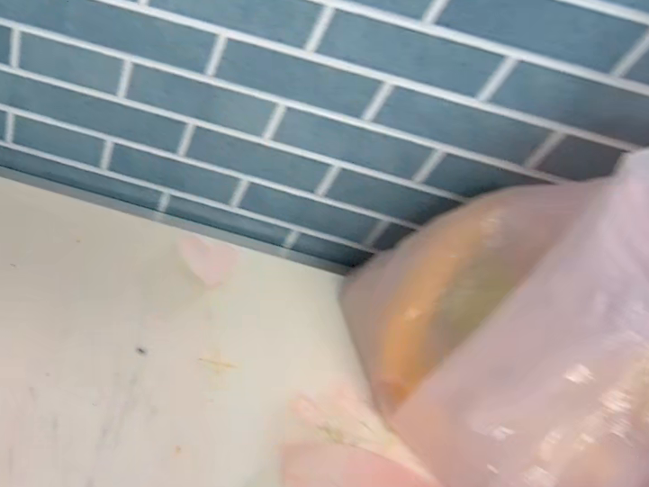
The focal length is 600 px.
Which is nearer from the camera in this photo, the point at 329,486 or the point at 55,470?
the point at 55,470

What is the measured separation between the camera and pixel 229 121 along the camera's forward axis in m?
0.50

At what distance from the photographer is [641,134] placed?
53.6 centimetres

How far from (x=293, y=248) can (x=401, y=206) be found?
0.329 feet

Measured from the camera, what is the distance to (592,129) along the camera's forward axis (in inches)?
20.83

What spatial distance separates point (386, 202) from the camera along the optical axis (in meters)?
0.57

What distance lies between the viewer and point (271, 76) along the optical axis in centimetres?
47.3

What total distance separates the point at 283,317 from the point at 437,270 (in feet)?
0.40

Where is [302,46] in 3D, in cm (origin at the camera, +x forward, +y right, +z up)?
(45.7, -1.7, 13.3)

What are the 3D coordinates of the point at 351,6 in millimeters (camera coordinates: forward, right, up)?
(438, 15, 151)

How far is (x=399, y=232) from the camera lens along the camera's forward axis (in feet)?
1.97

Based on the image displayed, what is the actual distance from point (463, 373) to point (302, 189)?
18.6 cm

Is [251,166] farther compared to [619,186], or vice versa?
[251,166]

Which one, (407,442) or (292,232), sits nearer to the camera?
(407,442)

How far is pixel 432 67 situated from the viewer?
0.48 m

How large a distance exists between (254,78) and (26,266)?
0.755ft

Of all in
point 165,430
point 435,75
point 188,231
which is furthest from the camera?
point 188,231

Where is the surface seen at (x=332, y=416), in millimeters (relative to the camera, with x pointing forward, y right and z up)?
(504, -1, -122)

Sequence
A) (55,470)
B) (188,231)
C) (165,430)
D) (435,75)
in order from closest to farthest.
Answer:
(55,470)
(165,430)
(435,75)
(188,231)

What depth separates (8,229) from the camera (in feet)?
1.51

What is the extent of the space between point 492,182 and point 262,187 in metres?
0.18

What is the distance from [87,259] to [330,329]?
0.21 meters

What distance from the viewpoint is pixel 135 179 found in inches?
21.14
